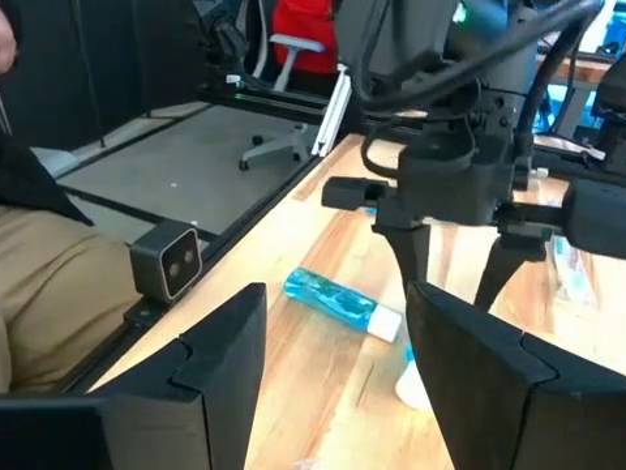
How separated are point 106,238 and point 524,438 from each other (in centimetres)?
76.5

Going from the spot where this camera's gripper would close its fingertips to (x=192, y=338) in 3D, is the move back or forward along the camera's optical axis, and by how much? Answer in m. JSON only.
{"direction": "back", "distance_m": 0.036}

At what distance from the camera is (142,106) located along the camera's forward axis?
109.76 inches

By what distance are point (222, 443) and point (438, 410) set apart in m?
0.047

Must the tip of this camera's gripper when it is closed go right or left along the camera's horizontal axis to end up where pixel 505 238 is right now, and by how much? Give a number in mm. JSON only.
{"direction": "right", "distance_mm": 105}

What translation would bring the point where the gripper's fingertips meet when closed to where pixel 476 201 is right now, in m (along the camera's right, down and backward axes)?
(0.070, -0.033, -0.095)

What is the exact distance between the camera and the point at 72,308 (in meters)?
0.614

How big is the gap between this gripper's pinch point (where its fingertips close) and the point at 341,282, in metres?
0.252

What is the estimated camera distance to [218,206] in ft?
6.627

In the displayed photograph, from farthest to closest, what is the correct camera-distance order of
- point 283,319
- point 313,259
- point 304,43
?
point 304,43 > point 313,259 > point 283,319

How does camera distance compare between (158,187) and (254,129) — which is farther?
(254,129)

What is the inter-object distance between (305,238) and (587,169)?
423mm

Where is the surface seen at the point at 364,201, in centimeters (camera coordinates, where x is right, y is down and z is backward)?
(3.4, -2.2, -28.1)

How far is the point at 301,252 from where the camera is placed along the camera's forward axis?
15.37 inches

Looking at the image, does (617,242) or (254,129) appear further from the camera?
(254,129)

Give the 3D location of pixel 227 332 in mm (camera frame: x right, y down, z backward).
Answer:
(-15, 18, -77)

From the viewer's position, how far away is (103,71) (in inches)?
94.56

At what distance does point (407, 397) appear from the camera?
271 mm

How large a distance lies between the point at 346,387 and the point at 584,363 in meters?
0.225

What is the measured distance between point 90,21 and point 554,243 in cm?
257.3

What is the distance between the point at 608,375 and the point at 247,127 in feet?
9.796

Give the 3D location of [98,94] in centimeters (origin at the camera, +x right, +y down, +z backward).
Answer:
(-123.8, -80.9, -240.7)

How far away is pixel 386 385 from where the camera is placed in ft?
0.913

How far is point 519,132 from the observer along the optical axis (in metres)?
0.237

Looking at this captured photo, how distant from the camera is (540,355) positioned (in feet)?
0.220

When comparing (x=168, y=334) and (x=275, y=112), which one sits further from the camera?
(x=275, y=112)

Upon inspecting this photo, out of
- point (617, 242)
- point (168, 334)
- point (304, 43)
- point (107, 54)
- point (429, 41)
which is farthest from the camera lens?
point (107, 54)
